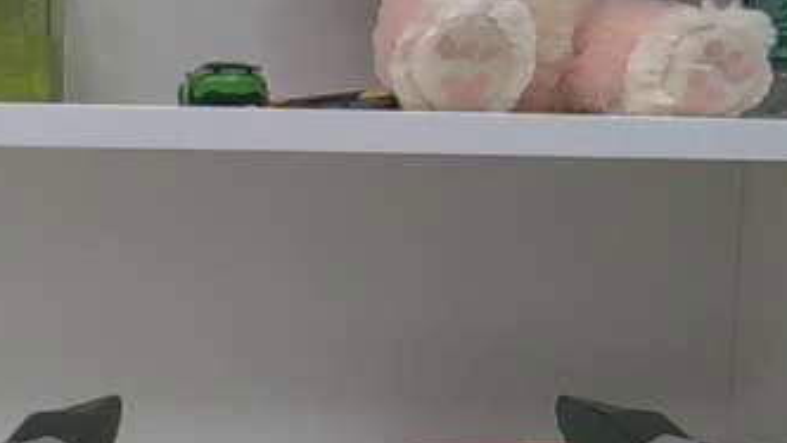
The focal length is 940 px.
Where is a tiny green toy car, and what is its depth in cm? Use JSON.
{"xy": [224, 81], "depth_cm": 45.1}
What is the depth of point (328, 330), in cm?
64.0
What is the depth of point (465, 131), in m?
0.39
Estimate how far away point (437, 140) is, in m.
0.39
